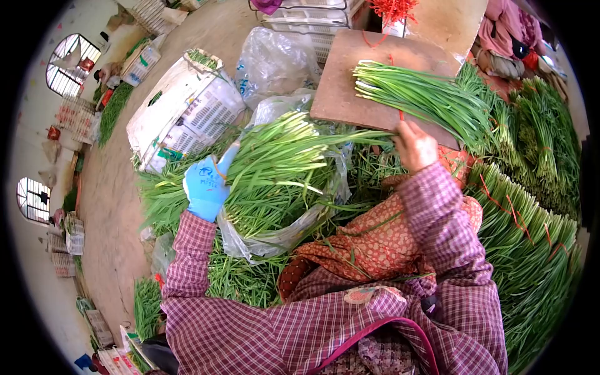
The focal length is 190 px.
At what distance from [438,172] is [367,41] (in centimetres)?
50.6

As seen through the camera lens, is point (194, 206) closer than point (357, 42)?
Yes

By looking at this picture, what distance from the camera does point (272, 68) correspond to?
830 millimetres

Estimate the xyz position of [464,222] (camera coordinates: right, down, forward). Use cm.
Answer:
(29.4, 7.1, 24.7)

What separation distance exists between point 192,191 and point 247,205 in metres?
0.30

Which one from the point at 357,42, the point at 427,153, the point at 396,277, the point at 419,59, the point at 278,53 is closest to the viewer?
the point at 427,153

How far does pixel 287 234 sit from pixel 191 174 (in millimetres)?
373

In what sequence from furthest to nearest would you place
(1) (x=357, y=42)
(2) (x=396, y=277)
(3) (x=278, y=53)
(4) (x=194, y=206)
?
(3) (x=278, y=53)
(1) (x=357, y=42)
(2) (x=396, y=277)
(4) (x=194, y=206)

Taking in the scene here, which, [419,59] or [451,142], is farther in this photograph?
[419,59]

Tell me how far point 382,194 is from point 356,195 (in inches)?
3.78

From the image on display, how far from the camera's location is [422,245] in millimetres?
325

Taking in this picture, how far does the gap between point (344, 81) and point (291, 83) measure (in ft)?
1.80

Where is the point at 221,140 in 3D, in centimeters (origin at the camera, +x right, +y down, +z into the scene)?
(-45.7, -24.2, 100.7)

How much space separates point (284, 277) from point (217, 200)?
30.0 centimetres

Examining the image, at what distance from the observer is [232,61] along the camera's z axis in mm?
1124

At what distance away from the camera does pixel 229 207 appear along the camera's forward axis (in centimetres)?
60.0

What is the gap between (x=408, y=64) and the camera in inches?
17.76

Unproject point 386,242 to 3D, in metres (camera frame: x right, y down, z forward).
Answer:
(0.180, 0.126, 0.369)

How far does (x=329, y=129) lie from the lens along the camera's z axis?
0.59 meters

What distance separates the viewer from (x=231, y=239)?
599mm

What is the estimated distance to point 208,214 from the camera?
1.031ft

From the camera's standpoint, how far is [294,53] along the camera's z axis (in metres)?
0.75

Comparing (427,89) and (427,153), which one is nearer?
(427,153)
